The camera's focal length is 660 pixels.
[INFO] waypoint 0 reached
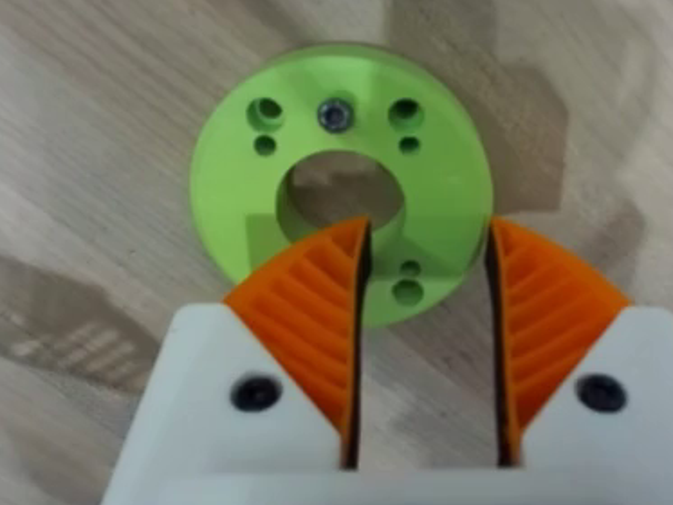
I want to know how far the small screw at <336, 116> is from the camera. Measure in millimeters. 178
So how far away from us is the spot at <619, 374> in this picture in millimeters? 136
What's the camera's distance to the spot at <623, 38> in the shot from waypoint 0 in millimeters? 177
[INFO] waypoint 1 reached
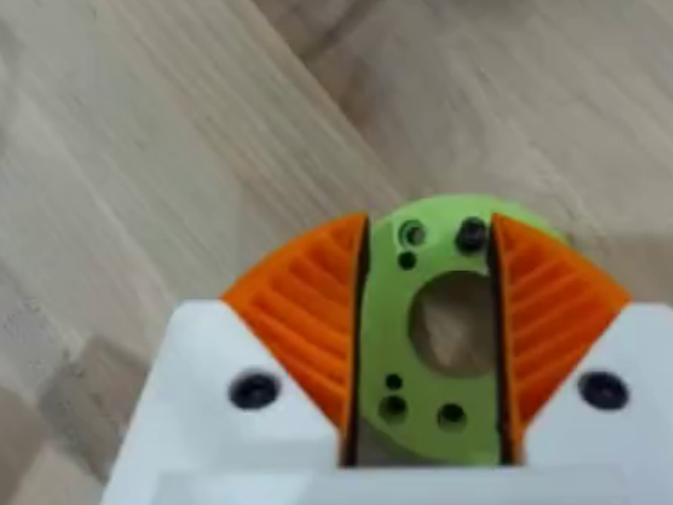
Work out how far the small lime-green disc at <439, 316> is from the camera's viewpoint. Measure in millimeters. 230
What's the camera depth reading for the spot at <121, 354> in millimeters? 257
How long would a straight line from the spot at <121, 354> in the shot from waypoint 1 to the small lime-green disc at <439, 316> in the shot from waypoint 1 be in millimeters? 119
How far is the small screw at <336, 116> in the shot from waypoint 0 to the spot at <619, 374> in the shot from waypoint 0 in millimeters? 97
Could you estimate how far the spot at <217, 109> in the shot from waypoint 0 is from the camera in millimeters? 182
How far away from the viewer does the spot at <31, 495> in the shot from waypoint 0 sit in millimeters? 297
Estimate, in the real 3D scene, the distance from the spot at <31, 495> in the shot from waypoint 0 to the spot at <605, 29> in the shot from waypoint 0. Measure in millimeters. 286
